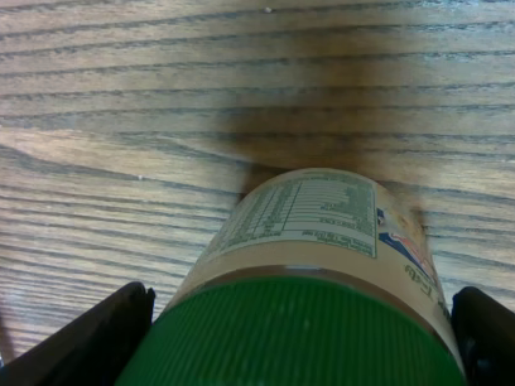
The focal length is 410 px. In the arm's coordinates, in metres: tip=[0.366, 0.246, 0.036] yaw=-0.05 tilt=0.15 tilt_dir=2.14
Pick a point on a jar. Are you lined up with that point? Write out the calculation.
Jar: pixel (307, 309)
Going straight down, the gripper lands at: (324, 225)
Gap right in the picture ≈ 0.001 m
Gap up in the picture ≈ 0.019 m (measured parallel to the ground, though from here the point appears below the landing spot)
Picture right, in the arm's axes = (cos(yaw), sin(yaw)) = (cos(-0.05), sin(-0.05)) = (0.999, -0.050)
Picture up, in the arm's axes = (-sin(yaw), cos(yaw)) = (0.050, 0.999)
Move = gap right * picture right + gap up * picture up = 0.001 * (0.999, -0.050) + 0.019 * (0.050, 0.999) = (0.002, 0.019) m
Goal = tip + move = (0.366, 0.246) + (0.002, 0.019) = (0.368, 0.265) m
Length of the move = sqrt(0.002^2 + 0.019^2) = 0.019 m
Lined up (within 0.02 m)? 0.019 < 0.02, so yes
